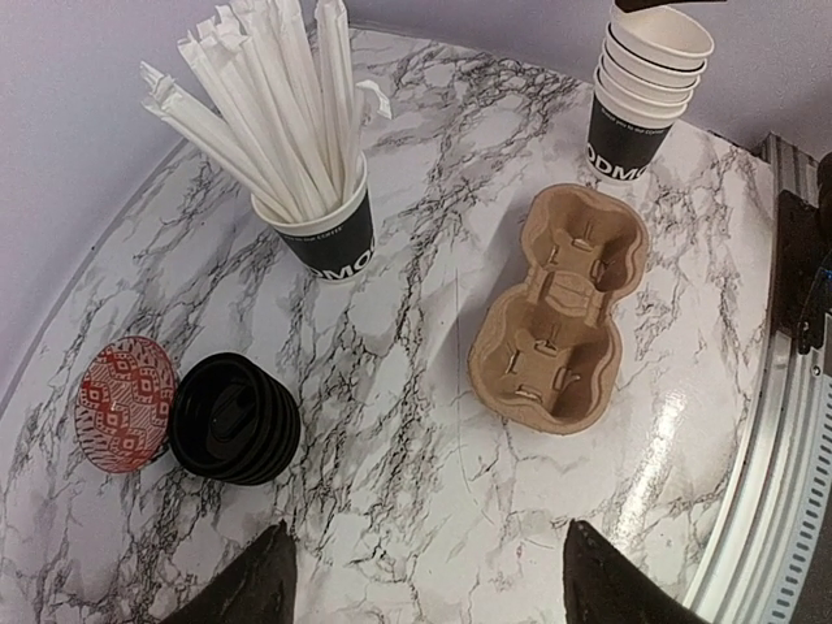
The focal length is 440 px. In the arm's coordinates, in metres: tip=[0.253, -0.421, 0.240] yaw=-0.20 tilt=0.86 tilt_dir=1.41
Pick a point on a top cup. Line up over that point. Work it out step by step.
Top cup: pixel (659, 33)
Where the gripper would land: (446, 521)
Offset right in the picture ~ 0.197 m
Offset up in the picture ~ 0.345 m
Picture right, in the arm's axes = (cos(yaw), sin(yaw)) = (cos(-0.20), sin(-0.20)) = (0.980, -0.199)
Picture up, in the arm's axes = (-sin(yaw), cos(yaw)) = (0.199, 0.980)
Move = offset right * picture right + offset up * picture up = 0.197 * (0.980, -0.199) + 0.345 * (0.199, 0.980) = (0.262, 0.299) m
New position = tip + move = (0.253, -0.421) + (0.262, 0.299) = (0.515, -0.122) m
Distance to move = sqrt(0.262**2 + 0.299**2) = 0.398 m
Lined up before the move (within 0.02 m)? 0.398 >= 0.02, so no
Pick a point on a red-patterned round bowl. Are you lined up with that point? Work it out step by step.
Red-patterned round bowl: pixel (125, 393)
Where the gripper would land: (446, 521)
Offset right in the picture ~ -0.293 m
Offset up in the picture ~ 0.093 m
Picture right, in the arm's axes = (cos(yaw), sin(yaw)) = (cos(-0.20), sin(-0.20)) = (0.980, -0.199)
Picture up, in the arm's axes = (-sin(yaw), cos(yaw)) = (0.199, 0.980)
Move = offset right * picture right + offset up * picture up = -0.293 * (0.980, -0.199) + 0.093 * (0.199, 0.980) = (-0.269, 0.149) m
New position = tip + move = (0.253, -0.421) + (-0.269, 0.149) = (-0.016, -0.272) m
Distance to move = sqrt((-0.269)**2 + 0.149**2) = 0.308 m
Lined up (within 0.02 m)? 0.308 >= 0.02, so no
